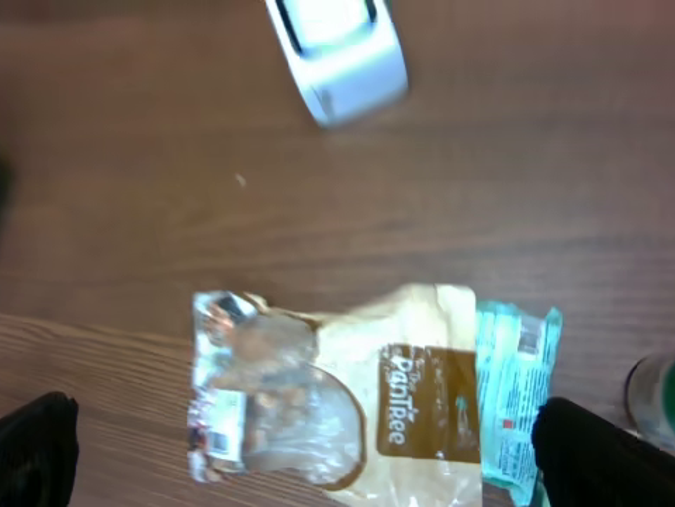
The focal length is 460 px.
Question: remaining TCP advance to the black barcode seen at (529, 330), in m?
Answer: Approx. 0.186 m

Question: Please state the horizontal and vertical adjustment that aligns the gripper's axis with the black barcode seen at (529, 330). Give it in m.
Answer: Right by 0.141 m, down by 0.104 m

